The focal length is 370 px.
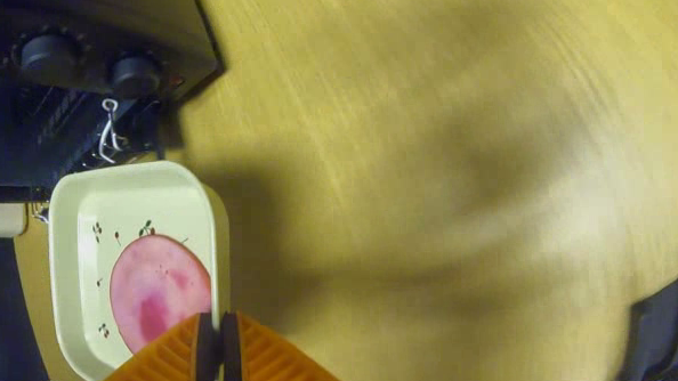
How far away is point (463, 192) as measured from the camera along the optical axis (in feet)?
0.677

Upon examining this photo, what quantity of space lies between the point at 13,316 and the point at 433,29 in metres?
0.945

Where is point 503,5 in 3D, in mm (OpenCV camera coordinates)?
(110, -118, 182)

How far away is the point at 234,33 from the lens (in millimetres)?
283

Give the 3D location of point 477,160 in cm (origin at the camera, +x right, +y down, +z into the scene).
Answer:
(8.0, -1.7, 20.1)

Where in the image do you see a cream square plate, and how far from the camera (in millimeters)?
(80, 243), 194 millimeters

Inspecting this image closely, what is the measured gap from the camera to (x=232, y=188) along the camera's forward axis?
291mm

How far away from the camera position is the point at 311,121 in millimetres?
253

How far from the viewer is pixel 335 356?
24.8cm

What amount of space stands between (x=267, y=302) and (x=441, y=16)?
0.260m

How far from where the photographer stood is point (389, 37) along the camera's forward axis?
0.725ft

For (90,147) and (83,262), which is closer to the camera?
(83,262)

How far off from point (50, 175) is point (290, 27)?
0.332m

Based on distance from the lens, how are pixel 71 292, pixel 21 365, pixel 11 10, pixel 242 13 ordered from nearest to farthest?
pixel 11 10, pixel 71 292, pixel 242 13, pixel 21 365

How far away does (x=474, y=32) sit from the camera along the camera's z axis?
195 millimetres

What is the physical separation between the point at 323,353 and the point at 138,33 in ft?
0.928

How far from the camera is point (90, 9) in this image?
0.158 m

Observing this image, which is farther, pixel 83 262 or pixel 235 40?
pixel 235 40

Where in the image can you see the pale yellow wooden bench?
[444, 82]
